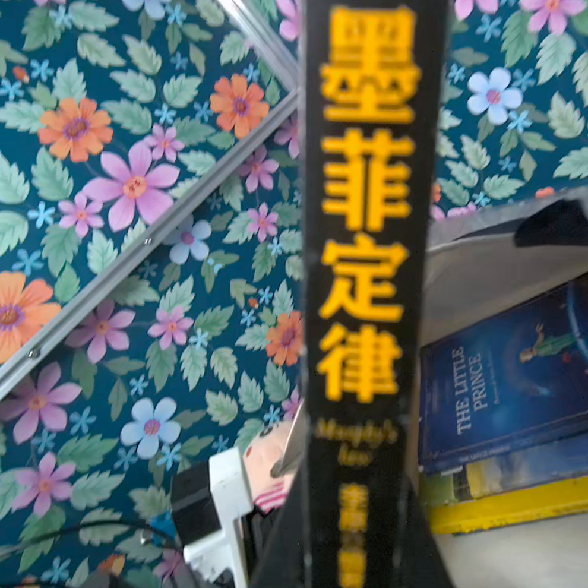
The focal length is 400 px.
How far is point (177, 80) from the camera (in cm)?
73.6
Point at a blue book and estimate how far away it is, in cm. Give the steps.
Pixel: (536, 377)
Opposite edges: (505, 310), (543, 442)
Size in the image = √((543 - 505)² + (442 - 310)²) = 137 px
Actual size ≈ 13.3 cm
Depth = focal length · actual size / size in the image = 400 · 13.3 / 137 = 38.8 cm
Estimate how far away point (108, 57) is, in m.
0.68
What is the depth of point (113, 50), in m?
0.69
